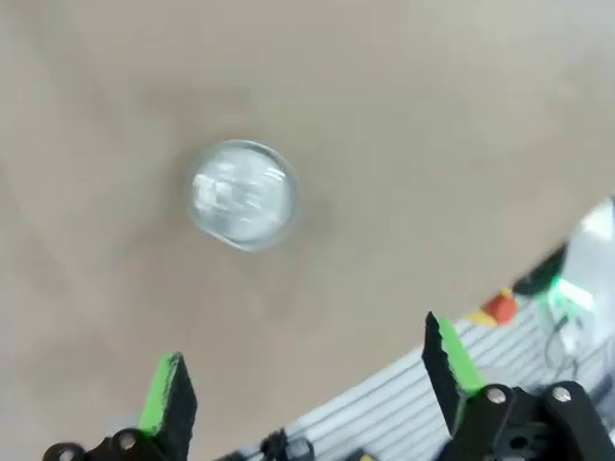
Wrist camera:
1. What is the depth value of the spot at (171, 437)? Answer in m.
0.104
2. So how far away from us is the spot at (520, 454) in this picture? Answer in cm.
9.1
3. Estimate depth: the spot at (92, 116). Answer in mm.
291
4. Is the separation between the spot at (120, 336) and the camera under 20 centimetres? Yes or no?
no
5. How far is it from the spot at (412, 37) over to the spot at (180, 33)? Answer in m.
0.202
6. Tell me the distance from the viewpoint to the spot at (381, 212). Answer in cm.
37.8
